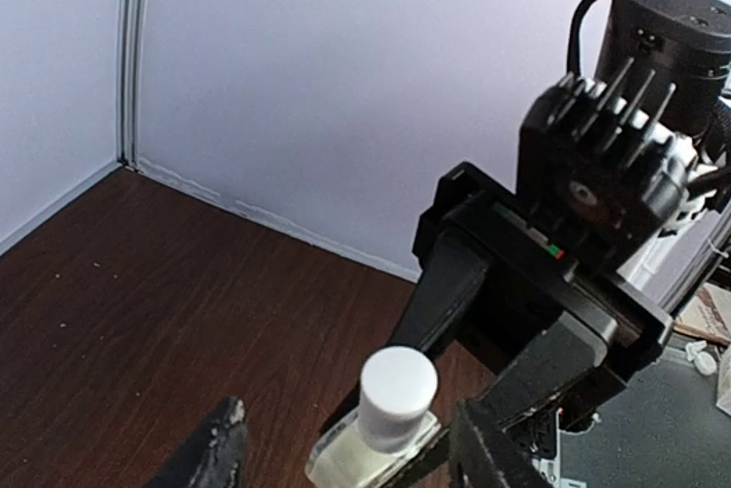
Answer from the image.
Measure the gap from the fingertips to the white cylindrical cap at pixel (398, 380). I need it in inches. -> The white cylindrical cap at pixel (398, 380) is 0.6 inches away.
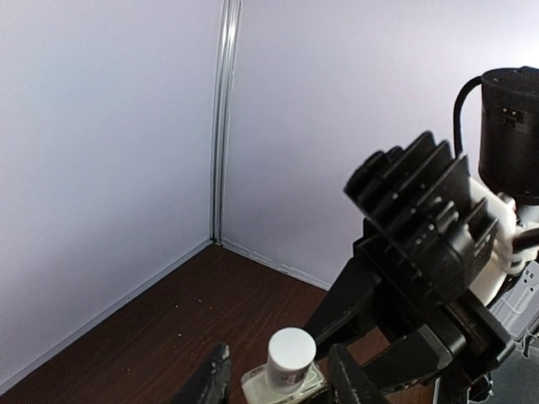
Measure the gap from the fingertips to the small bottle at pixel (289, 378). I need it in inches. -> The small bottle at pixel (289, 378) is 0.4 inches away.
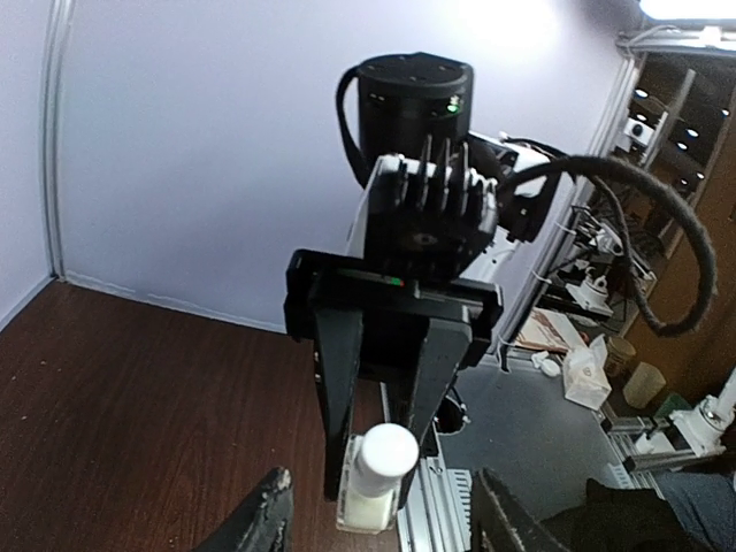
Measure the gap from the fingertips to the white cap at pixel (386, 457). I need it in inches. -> The white cap at pixel (386, 457) is 0.3 inches away.
